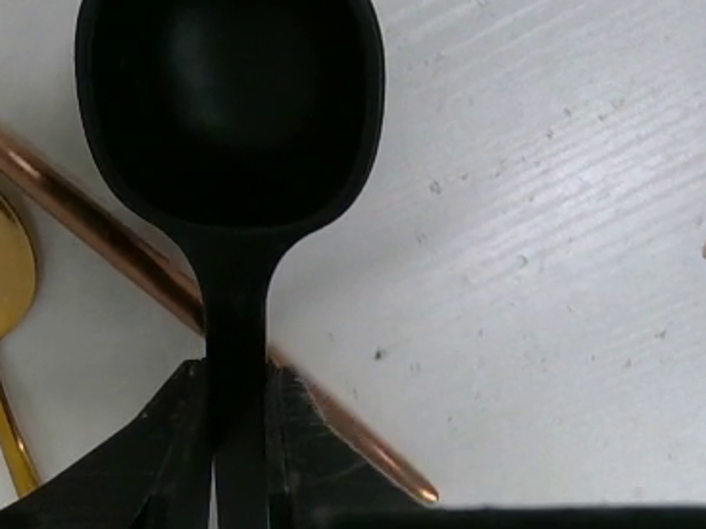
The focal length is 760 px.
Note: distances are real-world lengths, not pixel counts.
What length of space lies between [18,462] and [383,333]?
0.285ft

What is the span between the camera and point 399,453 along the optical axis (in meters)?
0.172

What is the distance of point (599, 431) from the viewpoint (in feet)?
0.574

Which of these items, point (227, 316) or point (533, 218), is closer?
point (227, 316)

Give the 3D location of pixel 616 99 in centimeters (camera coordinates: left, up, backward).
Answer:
(-4.8, 3.0, -14.6)

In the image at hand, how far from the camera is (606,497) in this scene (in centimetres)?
18.3

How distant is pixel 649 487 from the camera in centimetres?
18.3

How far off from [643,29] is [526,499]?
105 mm

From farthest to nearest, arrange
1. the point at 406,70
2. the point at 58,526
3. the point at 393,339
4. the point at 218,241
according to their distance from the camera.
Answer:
the point at 393,339 → the point at 406,70 → the point at 218,241 → the point at 58,526

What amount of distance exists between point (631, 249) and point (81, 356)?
4.55 inches

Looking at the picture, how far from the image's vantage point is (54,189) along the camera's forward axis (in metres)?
0.139

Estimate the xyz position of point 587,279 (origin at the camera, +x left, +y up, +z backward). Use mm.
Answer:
(-47, -3, -160)

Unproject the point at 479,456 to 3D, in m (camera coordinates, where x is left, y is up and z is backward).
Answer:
(-0.029, -0.044, -0.175)

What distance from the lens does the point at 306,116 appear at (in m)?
0.119

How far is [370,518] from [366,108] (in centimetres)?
8.8

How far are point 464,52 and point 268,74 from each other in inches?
1.62

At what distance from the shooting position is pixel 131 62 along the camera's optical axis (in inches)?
4.36

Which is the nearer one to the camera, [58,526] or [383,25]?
[58,526]

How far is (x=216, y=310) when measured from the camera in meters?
0.124

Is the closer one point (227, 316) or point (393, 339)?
point (227, 316)

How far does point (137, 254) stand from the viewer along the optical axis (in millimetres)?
145

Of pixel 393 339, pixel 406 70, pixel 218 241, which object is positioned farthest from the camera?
pixel 393 339

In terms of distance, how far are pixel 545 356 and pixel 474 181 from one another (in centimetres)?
4.3
